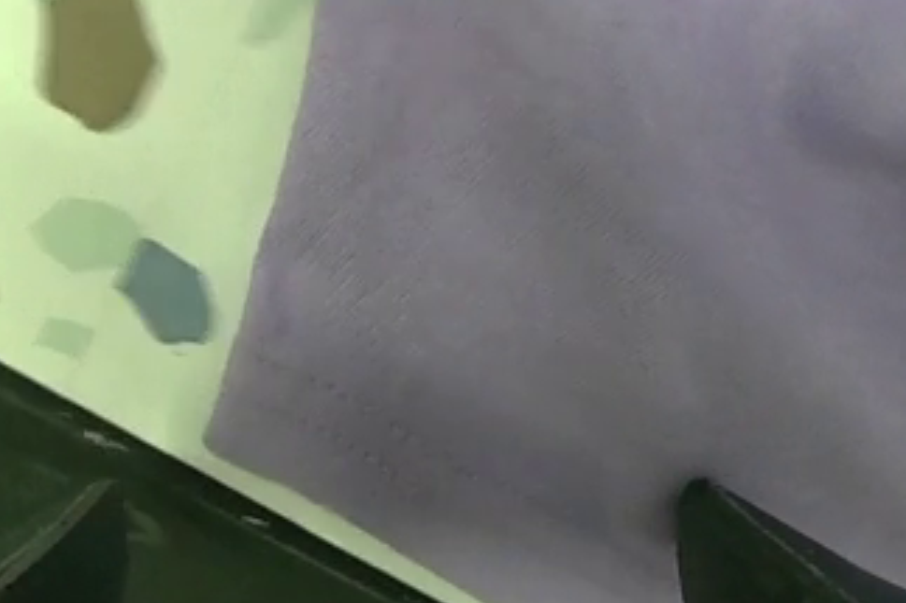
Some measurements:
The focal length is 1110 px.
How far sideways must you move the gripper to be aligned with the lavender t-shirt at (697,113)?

Right 3.3cm.

